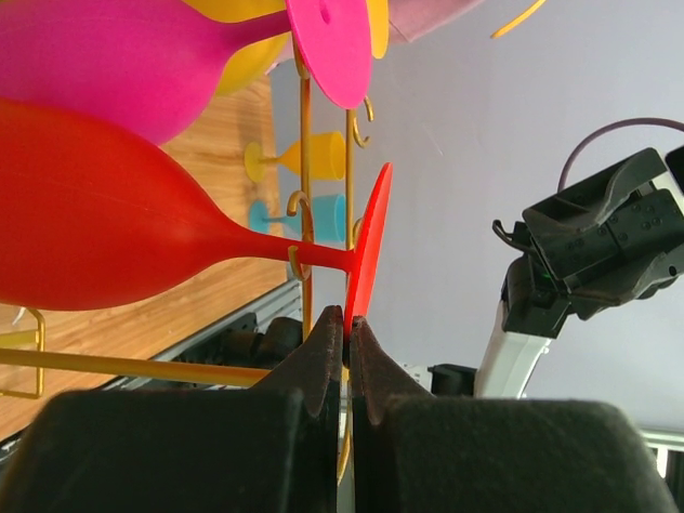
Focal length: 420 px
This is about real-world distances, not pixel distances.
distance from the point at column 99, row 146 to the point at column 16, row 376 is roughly 375 mm
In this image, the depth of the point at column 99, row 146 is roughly 120 mm.
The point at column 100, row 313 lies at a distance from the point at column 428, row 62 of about 690 mm.
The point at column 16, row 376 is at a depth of 383 mm.
